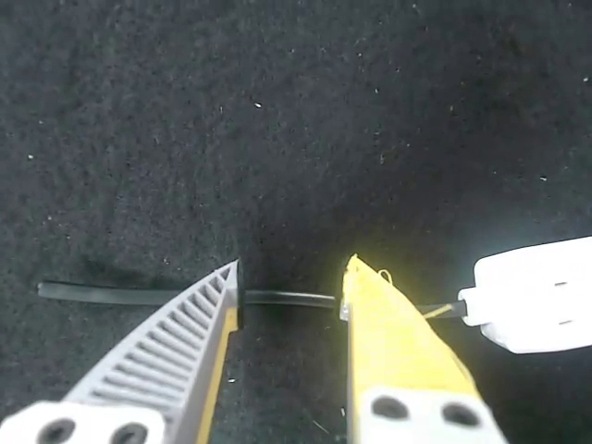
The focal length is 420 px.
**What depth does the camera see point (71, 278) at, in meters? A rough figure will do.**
About 0.13 meters from the camera.

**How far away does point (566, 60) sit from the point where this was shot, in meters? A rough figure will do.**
Close to 0.14 meters.

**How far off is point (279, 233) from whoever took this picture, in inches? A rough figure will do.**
I'd say 5 inches.

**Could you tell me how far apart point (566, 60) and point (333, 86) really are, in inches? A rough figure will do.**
Somewhere around 3 inches.

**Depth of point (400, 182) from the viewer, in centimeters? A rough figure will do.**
Roughly 14 centimeters.

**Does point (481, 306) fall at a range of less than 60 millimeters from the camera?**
no

